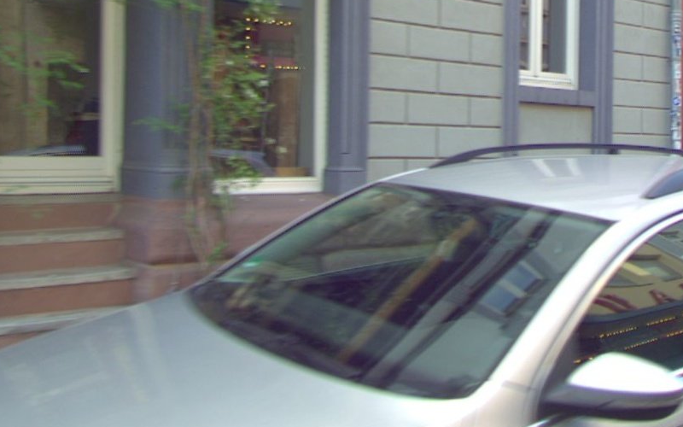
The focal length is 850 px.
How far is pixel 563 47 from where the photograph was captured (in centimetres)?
786

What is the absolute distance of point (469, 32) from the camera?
21.5 feet

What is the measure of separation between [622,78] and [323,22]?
3089mm

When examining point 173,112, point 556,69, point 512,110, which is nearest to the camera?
point 173,112

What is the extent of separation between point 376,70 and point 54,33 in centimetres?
218

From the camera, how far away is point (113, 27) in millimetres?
5910

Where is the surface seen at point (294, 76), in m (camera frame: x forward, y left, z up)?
(6.70, 0.36, 1.04)

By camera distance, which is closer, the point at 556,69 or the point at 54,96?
the point at 54,96

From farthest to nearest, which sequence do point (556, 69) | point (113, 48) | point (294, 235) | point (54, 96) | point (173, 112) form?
point (556, 69)
point (113, 48)
point (173, 112)
point (54, 96)
point (294, 235)

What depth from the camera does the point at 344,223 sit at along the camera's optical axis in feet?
10.8

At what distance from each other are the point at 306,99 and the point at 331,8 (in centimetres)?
75

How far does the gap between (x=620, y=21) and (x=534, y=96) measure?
1312mm

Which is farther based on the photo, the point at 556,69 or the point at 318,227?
the point at 556,69

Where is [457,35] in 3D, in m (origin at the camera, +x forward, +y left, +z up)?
(6.51, -0.91, 1.34)

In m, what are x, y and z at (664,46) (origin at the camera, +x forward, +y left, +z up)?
(7.91, -3.16, 1.57)

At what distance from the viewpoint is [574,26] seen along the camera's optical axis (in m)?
7.67

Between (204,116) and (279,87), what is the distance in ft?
5.14

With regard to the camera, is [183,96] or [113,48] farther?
[113,48]

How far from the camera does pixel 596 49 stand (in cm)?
747

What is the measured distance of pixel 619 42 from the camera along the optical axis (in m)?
7.55

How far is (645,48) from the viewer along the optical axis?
307 inches

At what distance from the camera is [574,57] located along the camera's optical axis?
302 inches

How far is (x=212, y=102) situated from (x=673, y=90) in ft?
15.9
